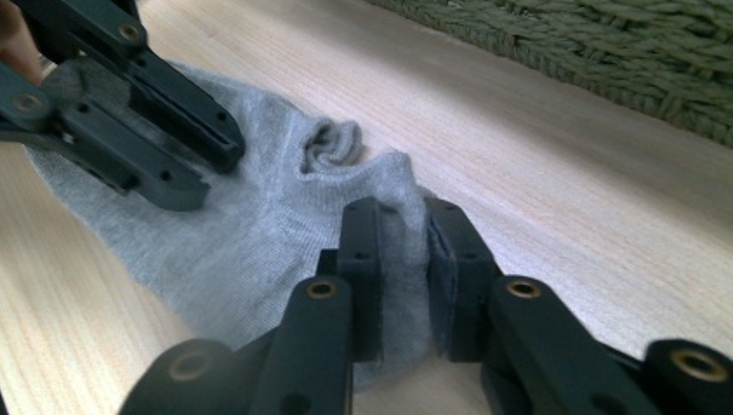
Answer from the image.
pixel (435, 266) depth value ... 82 millimetres
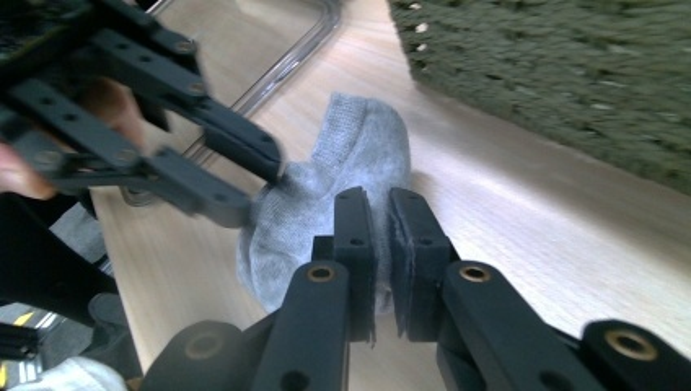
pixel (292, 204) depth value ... 131 millimetres
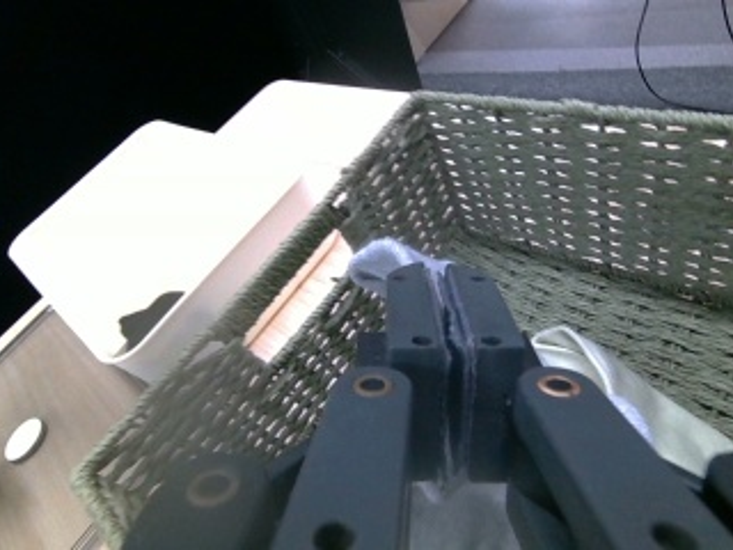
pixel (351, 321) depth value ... 307 millimetres
